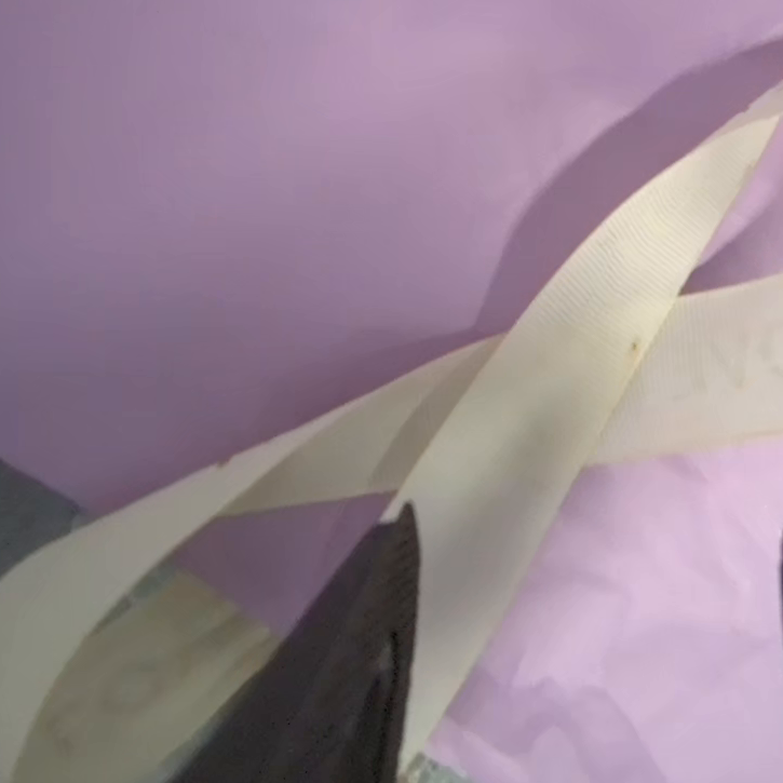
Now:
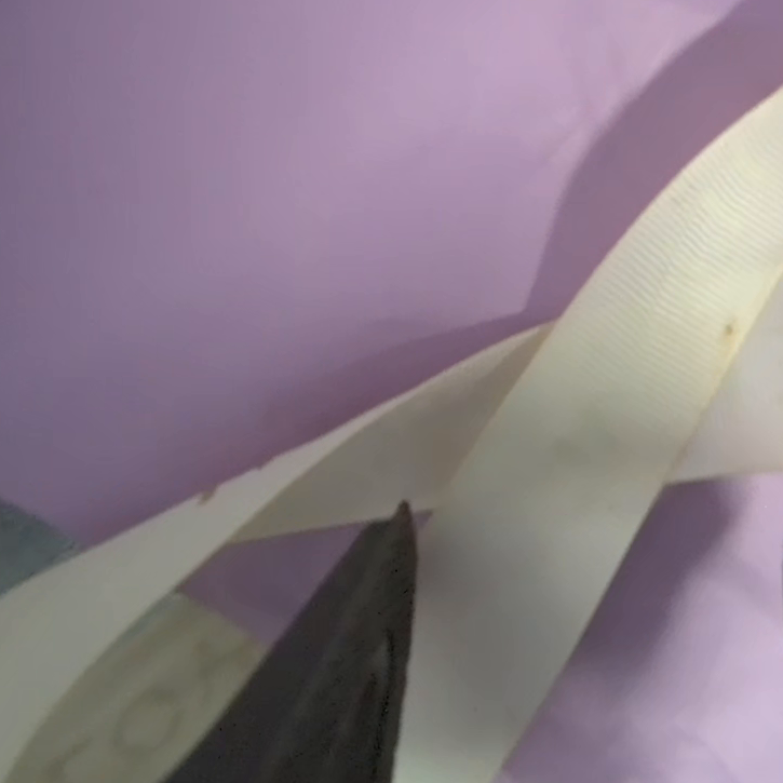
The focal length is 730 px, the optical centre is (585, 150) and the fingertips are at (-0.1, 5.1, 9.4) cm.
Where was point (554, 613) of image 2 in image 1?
[490, 573]
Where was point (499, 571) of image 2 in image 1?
[449, 546]
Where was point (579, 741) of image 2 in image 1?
[507, 691]
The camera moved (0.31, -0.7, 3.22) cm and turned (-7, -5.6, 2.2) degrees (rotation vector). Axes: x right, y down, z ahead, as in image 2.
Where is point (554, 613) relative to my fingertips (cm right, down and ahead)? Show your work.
In image 1: (490, 573)
Lens distortion: small
Corrected for the turn = (490, 573) rotated by (7, 5.6, -2.2) degrees = (579, 461)
Shift in y = 461 − 613 = -152 px
Pixels from centre = 461 − 150 = 311 px
Depth = (focal length × move down − pixels from centre × move ahead) ÷ shift = (730 × (-0.7) − 311 × 3.22) ÷ (-152) = (-511 − 1001.42) ÷ (-152) = -1512.42 ÷ (-152) = 10.0 cm
Right of the camera ≈ -0.4 cm
Down from the camera ≈ 5.9 cm
From the fingertips = (right, down, depth) − fingertips = (-0.4, 5.9, 10.0) − (-0.1, 5.1, 9.4) = (-0.3, 0.8, 0.6) cm
Between the fingers? yes
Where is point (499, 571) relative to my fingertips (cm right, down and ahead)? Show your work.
In image 1: (449, 546)
Lens distortion: small
Corrected for the turn = (449, 546) rotated by (7, 5.6, -2.2) degrees = (540, 437)
Shift in y = 437 − 571 = -134 px
Pixels from centre = 437 − 150 = 287 px
Depth = (focal length × move down − pixels from centre × move ahead) ÷ shift = (730 × (-0.7) − 287 × 3.22) ÷ (-134) = (-511 − 924.14) ÷ (-134) = -1435.14 ÷ (-134) = 10.7 cm
Right of the camera ≈ -1.3 cm
Down from the camera ≈ 5.8 cm
From the fingertips = (right, down, depth) − fingertips = (-1.3, 5.8, 10.7) − (-0.1, 5.1, 9.4) = (-1.2, 0.7, 1.3) cm
Between the fingers? maybe
